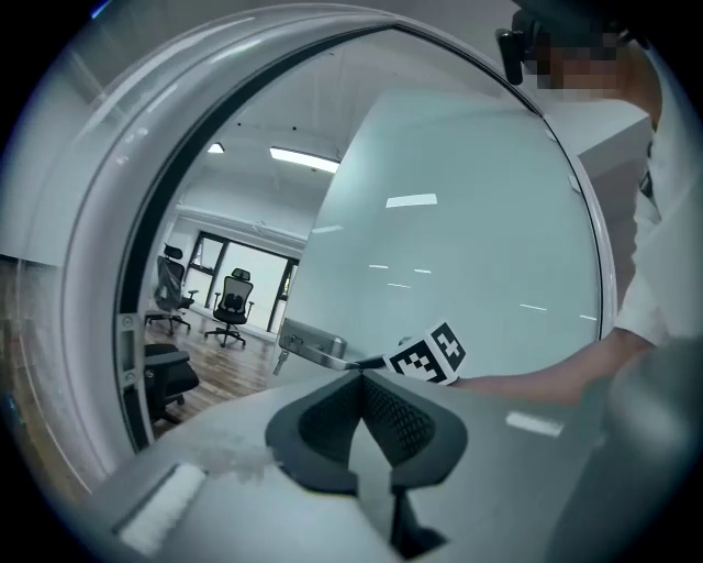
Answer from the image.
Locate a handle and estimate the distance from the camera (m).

[313, 346], 0.33 meters

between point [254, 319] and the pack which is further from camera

not found

